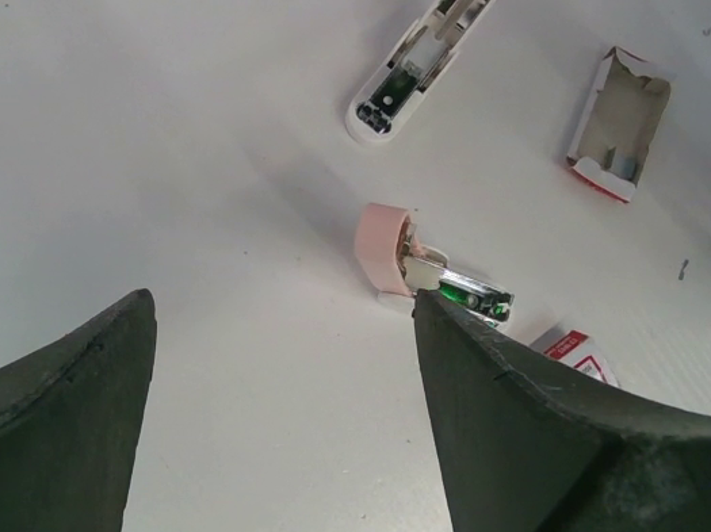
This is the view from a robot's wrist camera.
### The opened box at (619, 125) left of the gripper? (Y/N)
N

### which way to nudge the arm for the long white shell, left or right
In the photo, the long white shell is found to the right of the gripper.

